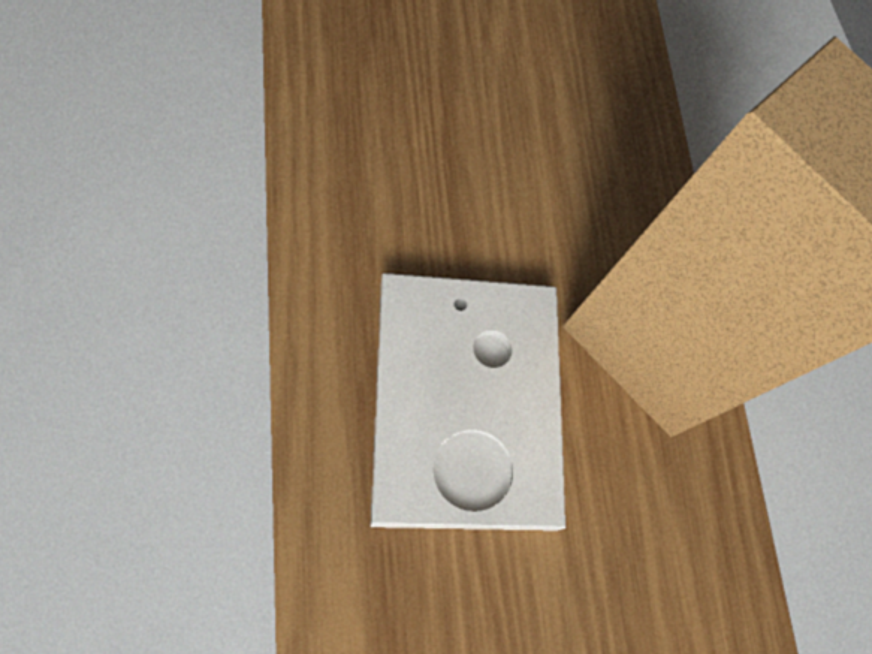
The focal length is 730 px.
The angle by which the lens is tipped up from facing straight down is 22 degrees.
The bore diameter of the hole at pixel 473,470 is 3 cm.
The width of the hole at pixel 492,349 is 2 cm.
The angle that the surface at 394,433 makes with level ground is 0 degrees.
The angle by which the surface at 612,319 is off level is 90 degrees.
